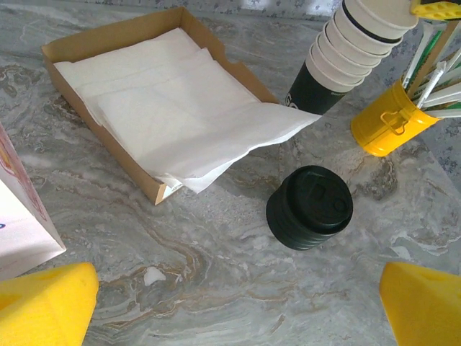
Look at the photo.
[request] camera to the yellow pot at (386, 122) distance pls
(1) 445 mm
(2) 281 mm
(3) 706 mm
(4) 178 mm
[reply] 1
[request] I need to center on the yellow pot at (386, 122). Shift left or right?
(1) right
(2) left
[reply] 1
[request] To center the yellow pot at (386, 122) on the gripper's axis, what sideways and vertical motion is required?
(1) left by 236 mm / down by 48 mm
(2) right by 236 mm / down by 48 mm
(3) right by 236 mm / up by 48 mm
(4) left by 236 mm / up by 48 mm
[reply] 2
